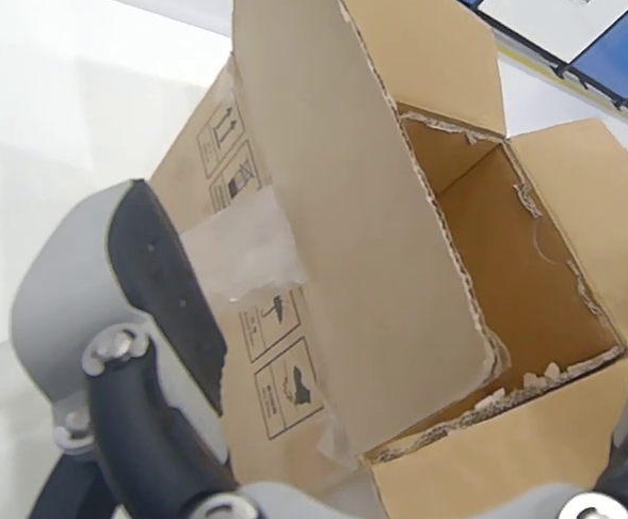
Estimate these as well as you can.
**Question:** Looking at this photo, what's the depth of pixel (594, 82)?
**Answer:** 391.8 centimeters

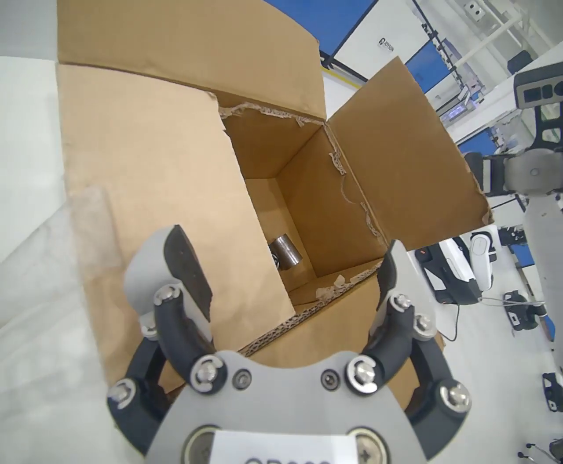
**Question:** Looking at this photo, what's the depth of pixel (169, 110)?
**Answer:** 16.4 centimeters

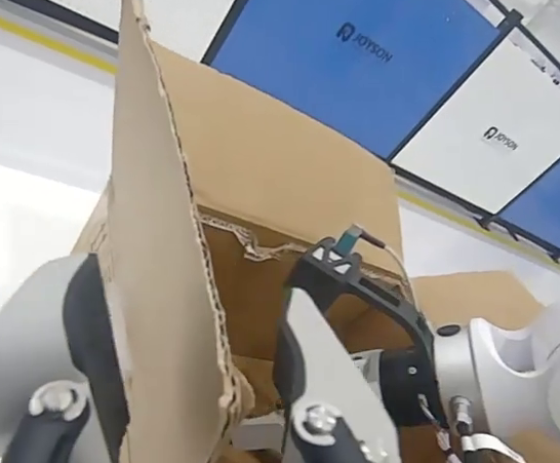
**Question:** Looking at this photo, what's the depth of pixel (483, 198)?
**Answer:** 385.9 centimeters

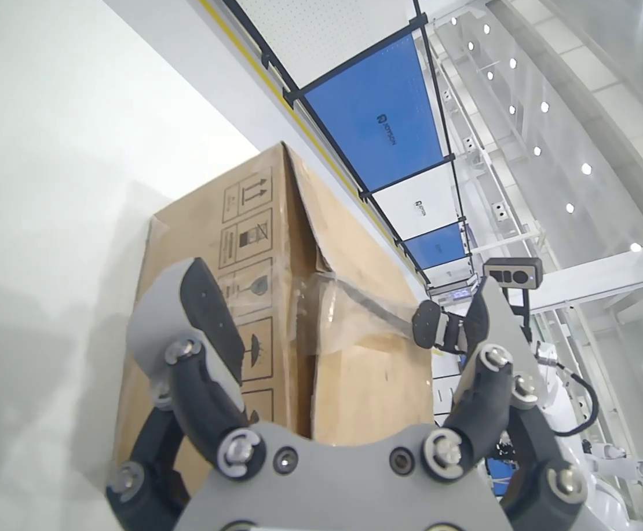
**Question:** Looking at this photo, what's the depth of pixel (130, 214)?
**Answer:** 26.2 centimeters

